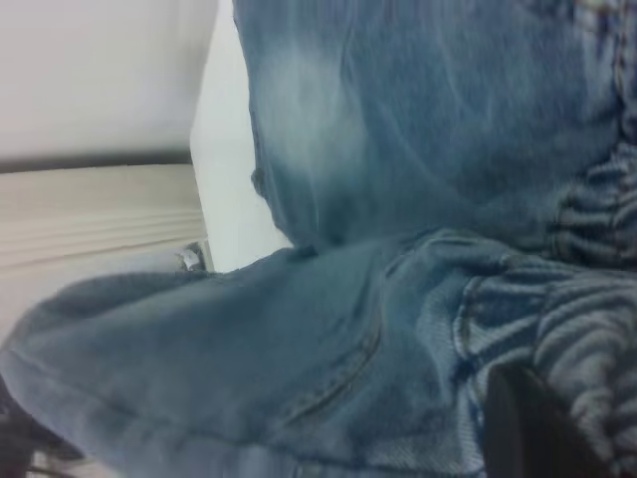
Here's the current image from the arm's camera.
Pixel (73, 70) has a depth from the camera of 0.76 m.
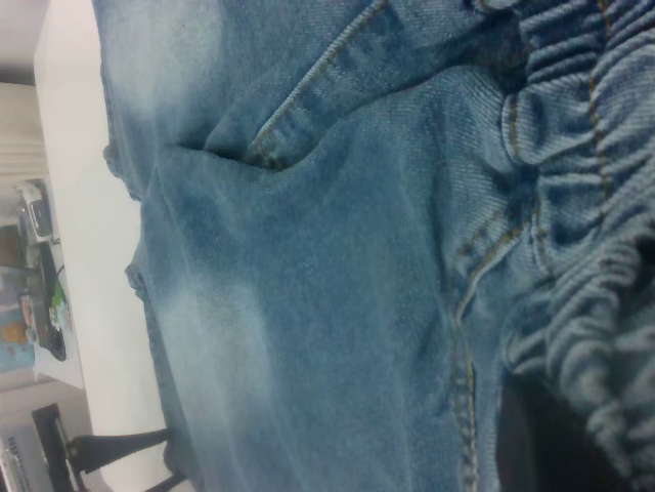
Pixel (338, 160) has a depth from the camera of 0.25 m.
